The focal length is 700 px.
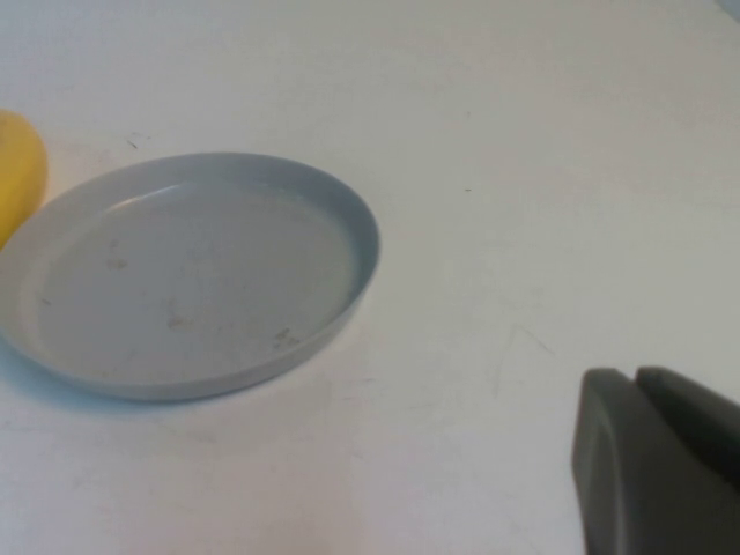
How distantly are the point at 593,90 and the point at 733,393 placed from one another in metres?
0.284

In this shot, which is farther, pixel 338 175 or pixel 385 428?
pixel 338 175

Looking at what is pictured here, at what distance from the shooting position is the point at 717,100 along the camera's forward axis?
50.0cm

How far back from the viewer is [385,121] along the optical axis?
0.487m

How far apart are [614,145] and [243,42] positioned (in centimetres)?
31.8

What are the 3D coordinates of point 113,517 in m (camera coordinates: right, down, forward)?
(-0.096, 0.085, 0.267)

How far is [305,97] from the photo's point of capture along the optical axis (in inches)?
20.30

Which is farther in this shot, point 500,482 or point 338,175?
point 338,175

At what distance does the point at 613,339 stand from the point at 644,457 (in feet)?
0.840

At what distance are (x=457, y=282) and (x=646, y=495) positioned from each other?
11.25 inches

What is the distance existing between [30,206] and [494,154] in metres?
0.278

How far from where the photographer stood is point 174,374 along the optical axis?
1.032 feet

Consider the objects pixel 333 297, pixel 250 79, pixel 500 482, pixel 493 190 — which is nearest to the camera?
pixel 500 482

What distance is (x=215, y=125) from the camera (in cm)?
48.8

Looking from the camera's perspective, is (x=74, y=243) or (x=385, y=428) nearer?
(x=385, y=428)

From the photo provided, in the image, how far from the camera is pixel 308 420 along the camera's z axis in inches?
11.73

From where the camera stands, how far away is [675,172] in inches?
16.99

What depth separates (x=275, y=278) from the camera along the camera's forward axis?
35.9 cm

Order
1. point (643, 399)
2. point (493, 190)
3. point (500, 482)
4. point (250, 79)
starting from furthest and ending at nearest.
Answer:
point (250, 79) → point (493, 190) → point (500, 482) → point (643, 399)

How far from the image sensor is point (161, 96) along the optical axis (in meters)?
0.523

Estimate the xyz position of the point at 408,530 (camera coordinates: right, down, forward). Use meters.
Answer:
(0.015, 0.088, 0.260)

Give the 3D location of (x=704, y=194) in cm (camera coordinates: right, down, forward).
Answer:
(19.7, -5.7, 41.3)

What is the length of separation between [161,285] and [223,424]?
96mm
